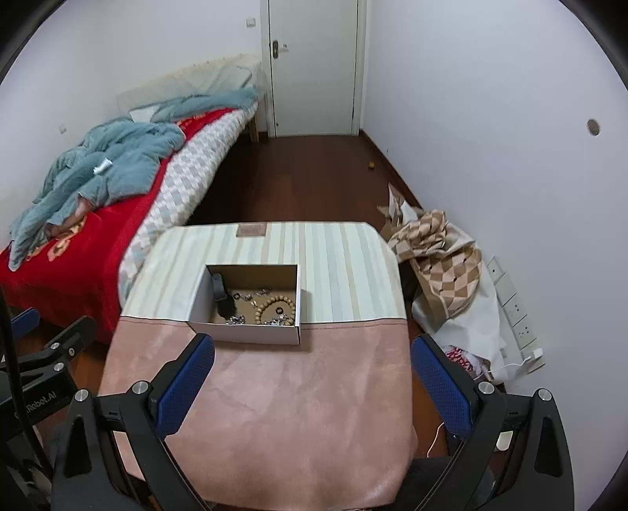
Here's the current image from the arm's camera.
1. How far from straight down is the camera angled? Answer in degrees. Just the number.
43
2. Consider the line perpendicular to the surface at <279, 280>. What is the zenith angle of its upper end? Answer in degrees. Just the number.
86
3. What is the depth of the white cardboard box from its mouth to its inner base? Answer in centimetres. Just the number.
6.9
